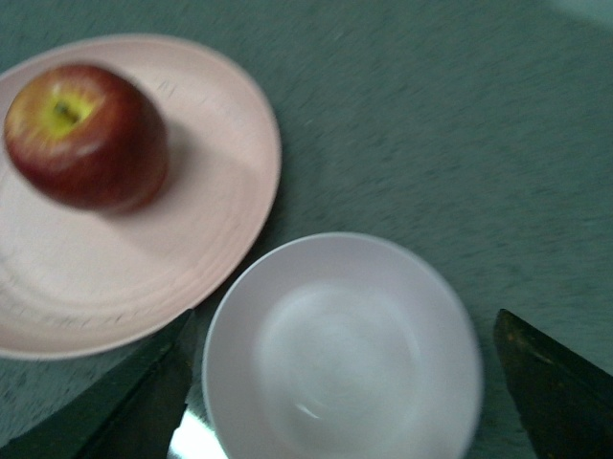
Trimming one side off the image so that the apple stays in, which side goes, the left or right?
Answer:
Right.
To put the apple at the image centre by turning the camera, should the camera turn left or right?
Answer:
Left.
